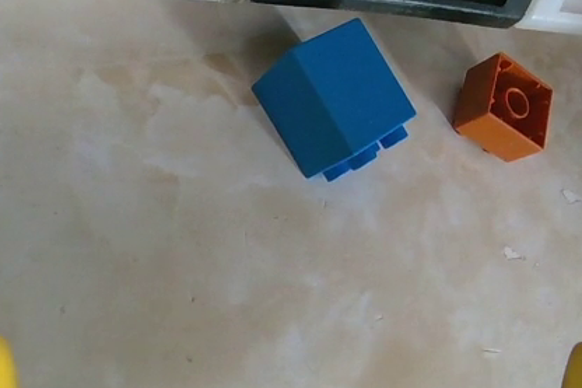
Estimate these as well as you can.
To push the square blue plastic brick near (332, 98) away from the orange-brown lego near (504, 107), should I put my hand on the left or right side of the square blue plastic brick near (332, 98), as seen from the camera? -> Right.
To widen the gap between the square blue plastic brick near (332, 98) and the orange-brown lego near (504, 107) by nudging only the orange-brown lego near (504, 107), which side of the orange-brown lego near (504, 107) do you touch, left or right, in the camera's view? -> Left.
